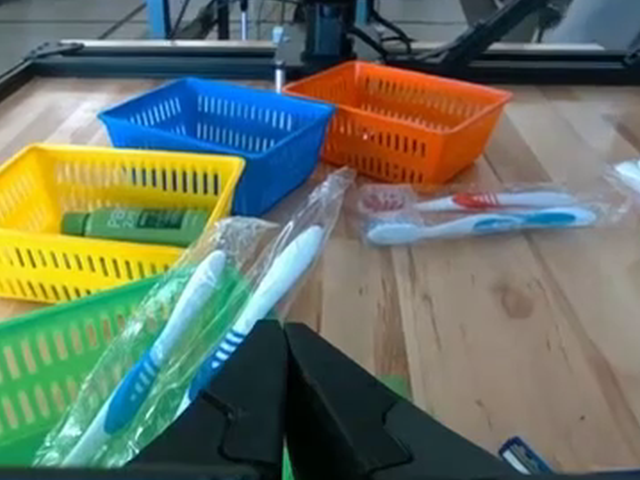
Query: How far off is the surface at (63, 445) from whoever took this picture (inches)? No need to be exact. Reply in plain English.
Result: The range from the camera to the surface at (63, 445) is 8 inches.
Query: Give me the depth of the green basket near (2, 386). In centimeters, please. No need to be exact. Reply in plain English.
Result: Seen from the camera, the green basket near (2, 386) lies at a depth of 22 centimeters.
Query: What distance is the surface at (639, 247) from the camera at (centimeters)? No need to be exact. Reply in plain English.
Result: The surface at (639, 247) has a depth from the camera of 40 centimeters.
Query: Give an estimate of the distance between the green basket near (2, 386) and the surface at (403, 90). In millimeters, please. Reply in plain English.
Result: The real-world distance between the green basket near (2, 386) and the surface at (403, 90) is approximately 414 millimeters.
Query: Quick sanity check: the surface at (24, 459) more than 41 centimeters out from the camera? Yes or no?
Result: no
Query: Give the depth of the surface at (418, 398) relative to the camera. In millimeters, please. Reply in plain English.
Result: Along the camera's viewing axis, the surface at (418, 398) is 278 millimeters out.
